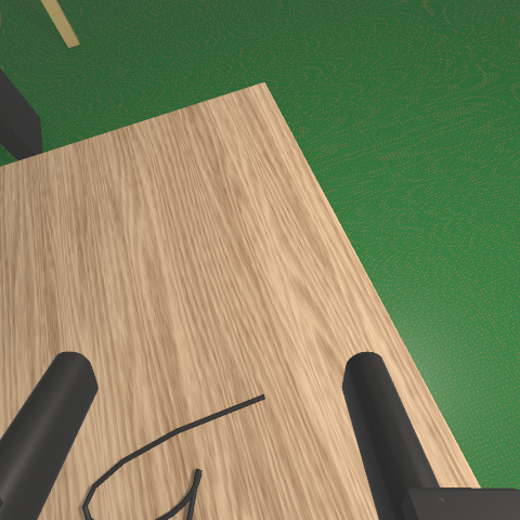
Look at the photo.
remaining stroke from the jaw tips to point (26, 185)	30 cm
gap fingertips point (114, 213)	29 cm
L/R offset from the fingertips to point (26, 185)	24 cm left
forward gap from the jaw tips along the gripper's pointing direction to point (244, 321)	16 cm
